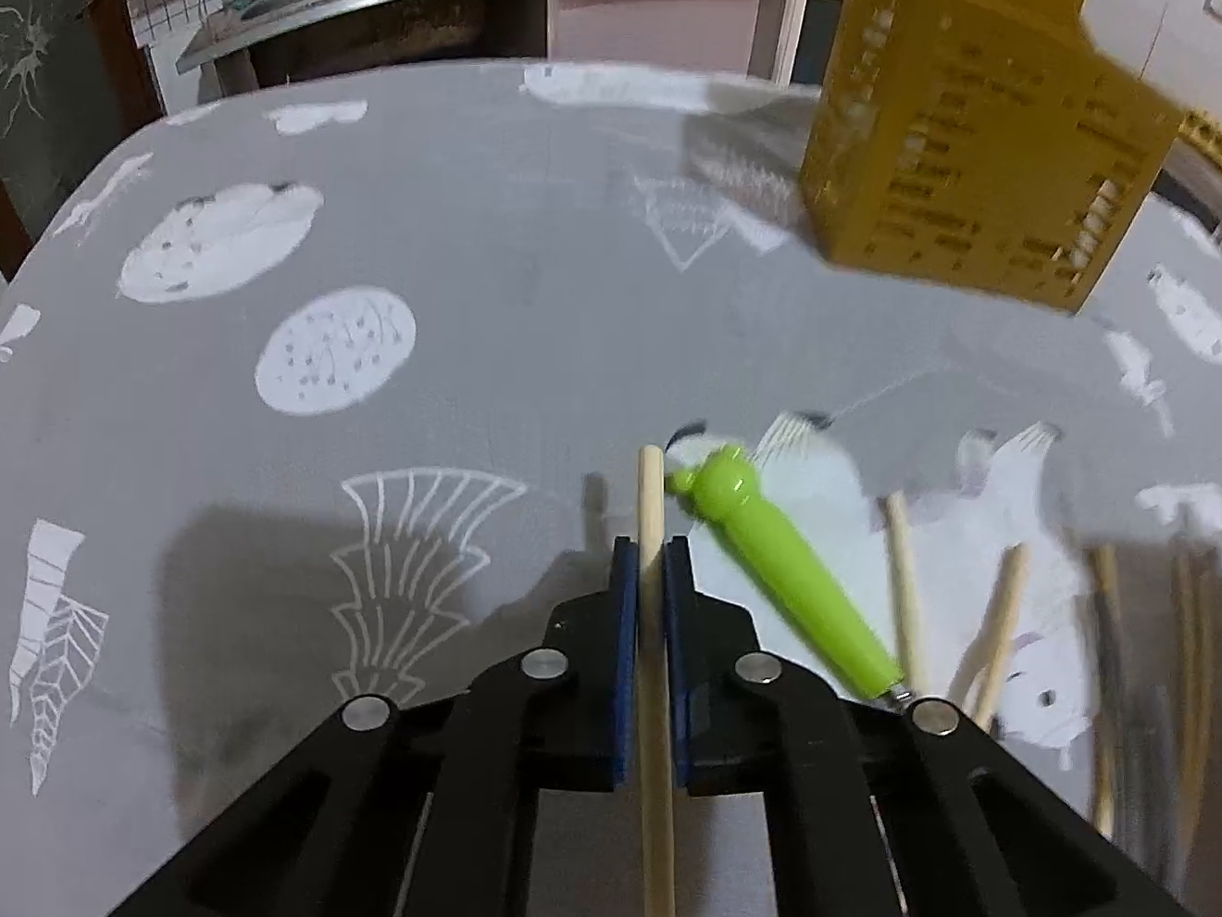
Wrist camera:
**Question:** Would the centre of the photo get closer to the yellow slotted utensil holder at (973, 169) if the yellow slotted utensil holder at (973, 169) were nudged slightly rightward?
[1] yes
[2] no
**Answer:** 2

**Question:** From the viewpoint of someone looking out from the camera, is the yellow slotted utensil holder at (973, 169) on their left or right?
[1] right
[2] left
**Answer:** 1

